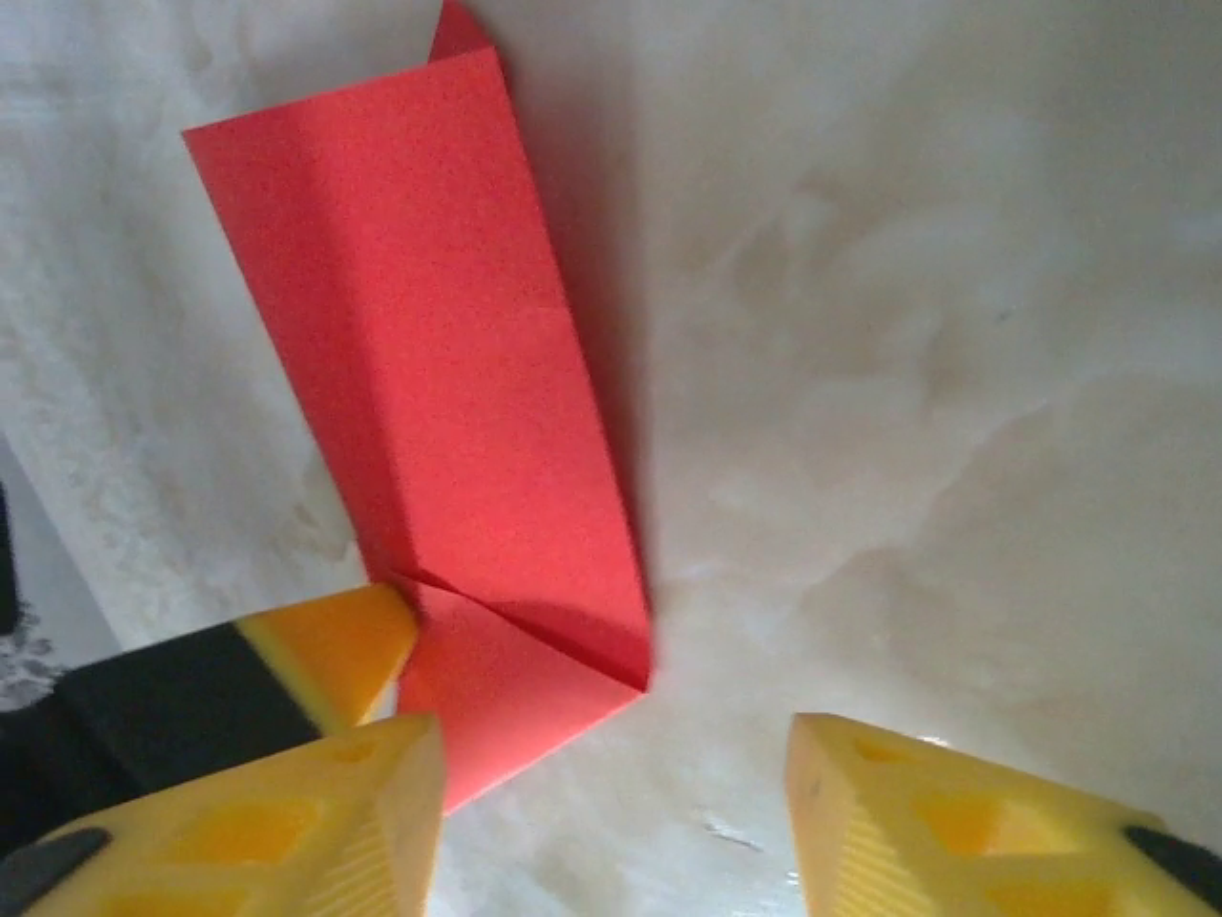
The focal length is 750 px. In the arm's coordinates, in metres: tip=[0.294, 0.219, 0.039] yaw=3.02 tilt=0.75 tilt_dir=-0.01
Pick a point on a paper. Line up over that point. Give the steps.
Paper: pixel (379, 211)
Spot straight below the gripper: (748, 629)
Gap right in the image: about -0.075 m
Gap up in the image: about 0.051 m
Image right, in the arm's axes = (cos(yaw), sin(yaw)) = (cos(3.02), sin(3.02)) = (-0.993, 0.121)
Image up, in the arm's axes = (-sin(yaw), cos(yaw)) = (-0.121, -0.993)
Move = gap right * image right + gap up * image up = -0.075 * (-0.993, 0.121) + 0.051 * (-0.121, -0.993) = (0.068, -0.060) m
New position = tip + move = (0.294, 0.219) + (0.068, -0.060) = (0.362, 0.159) m
Length of the move = sqrt(0.068^2 + (-0.060)^2) = 0.091 m
Lined up to begin with (within 0.02 m)? 0.091 >= 0.02, so no
